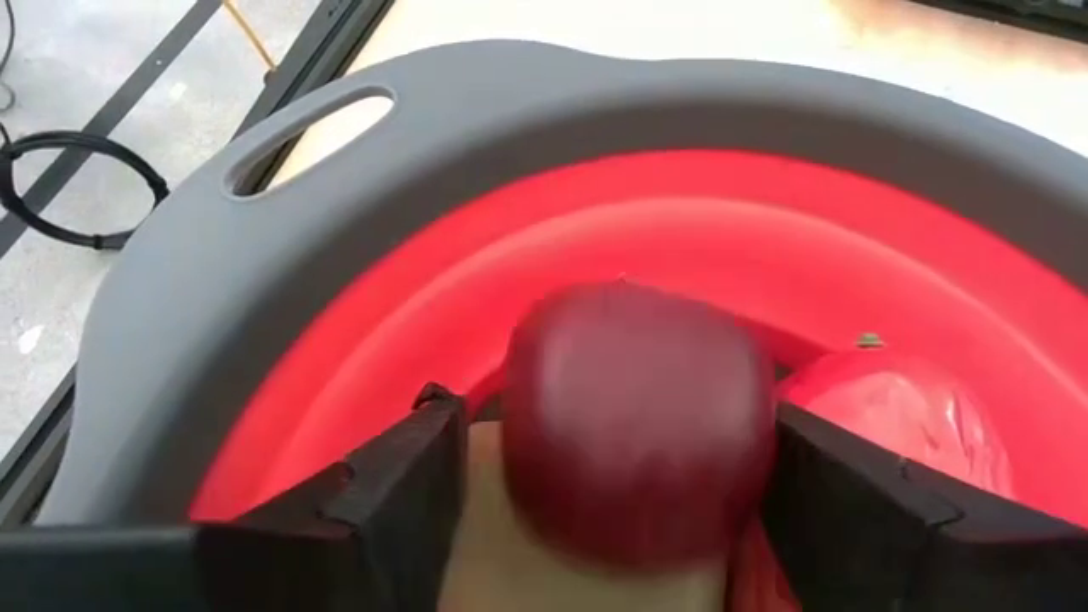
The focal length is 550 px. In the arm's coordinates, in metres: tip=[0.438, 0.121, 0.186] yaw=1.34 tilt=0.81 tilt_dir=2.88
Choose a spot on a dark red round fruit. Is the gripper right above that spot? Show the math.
Dark red round fruit: at (638, 424)
Going straight down, the gripper lands at: (599, 407)
Offset right in the picture ≈ 0.004 m
Offset up in the picture ≈ -0.007 m
Picture right, in the arm's axes = (cos(yaw), sin(yaw)) = (cos(1.34), sin(1.34)) = (0.229, 0.973)
Picture up, in the arm's axes = (-sin(yaw), cos(yaw)) = (-0.973, 0.229)
Move = offset right * picture right + offset up * picture up = 0.004 * (0.229, 0.973) + (-0.007) * (-0.973, 0.229) = (0.008, 0.002) m
New position = tip + move = (0.438, 0.121) + (0.008, 0.002) = (0.446, 0.123) m
Distance to move = sqrt(0.008^2 + 0.002^2) = 0.008 m
Lined up (within 0.02 m)? 0.008 < 0.02, so yes
